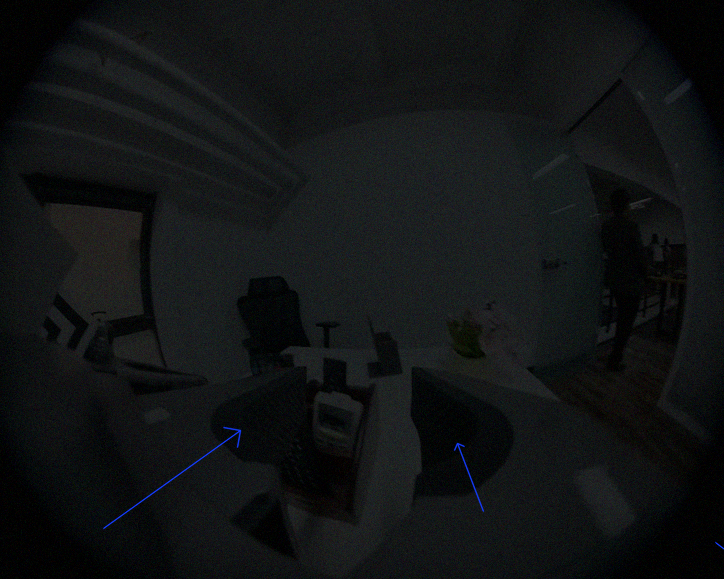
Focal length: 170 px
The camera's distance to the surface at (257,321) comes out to 117.6cm.
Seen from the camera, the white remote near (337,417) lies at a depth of 15.3cm.
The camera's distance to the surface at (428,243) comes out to 119.7cm.
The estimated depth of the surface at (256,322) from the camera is 116.7cm.
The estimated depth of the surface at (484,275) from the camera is 110.5cm.
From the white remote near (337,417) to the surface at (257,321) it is 129.5cm.
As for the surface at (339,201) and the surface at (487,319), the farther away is the surface at (339,201).
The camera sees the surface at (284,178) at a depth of 134.0cm.
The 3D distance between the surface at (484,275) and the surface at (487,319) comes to 105.6cm.
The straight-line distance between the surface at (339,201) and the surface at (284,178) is 60.4cm.
